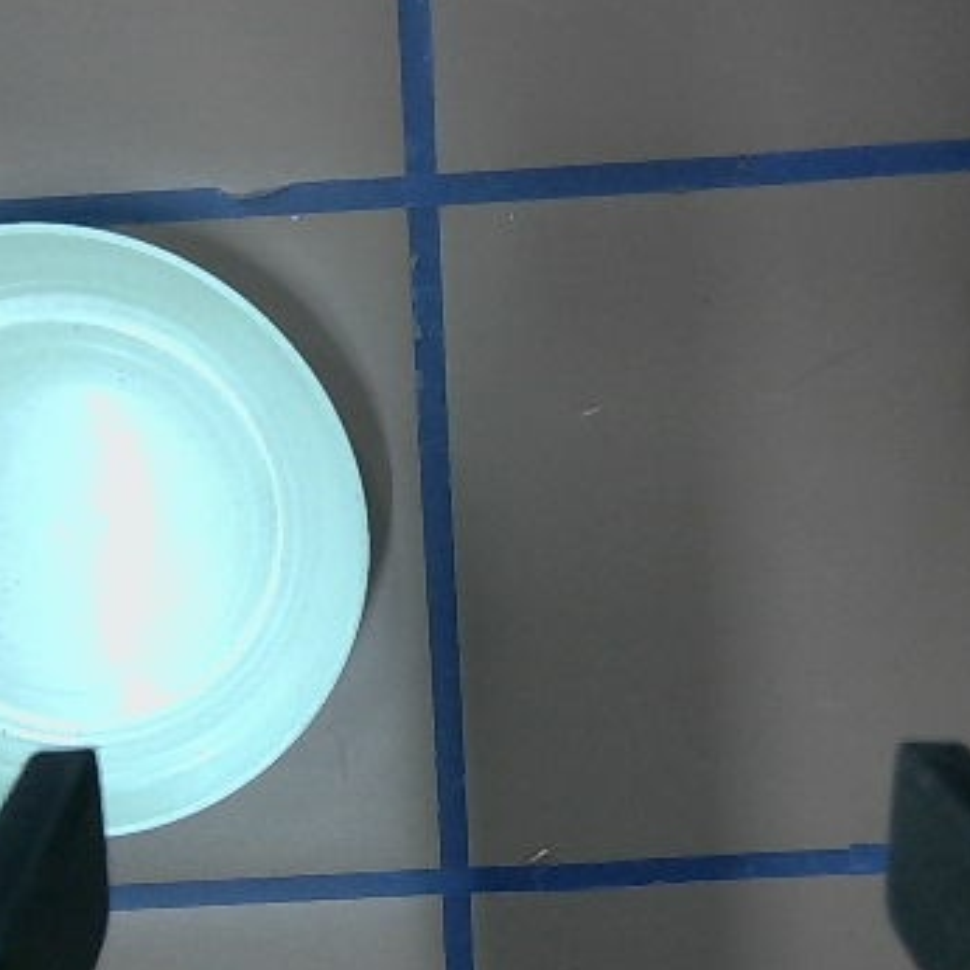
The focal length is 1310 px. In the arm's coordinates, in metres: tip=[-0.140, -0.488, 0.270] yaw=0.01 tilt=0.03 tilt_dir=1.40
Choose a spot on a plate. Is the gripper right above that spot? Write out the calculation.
Plate: pixel (51, 503)
Spot straight below the gripper: (451, 425)
Offset right in the picture ≈ -0.130 m
Offset up in the picture ≈ -0.023 m
Picture right, in the arm's axes = (cos(yaw), sin(yaw)) = (cos(0.01), sin(0.01)) = (1.000, 0.010)
Picture up, in the arm's axes = (-sin(yaw), cos(yaw)) = (-0.010, 1.000)
Move = offset right · picture right + offset up · picture up = -0.130 · (1.000, 0.010) + (-0.023) · (-0.010, 1.000) = (-0.130, -0.024) m
Target = tip + move = (-0.140, -0.488) + (-0.130, -0.024) = (-0.270, -0.512) m
Distance to move = √((-0.130)² + (-0.024)²) = 0.132 m
Lined up (within 0.02 m)? 0.132 ≥ 0.02, so no
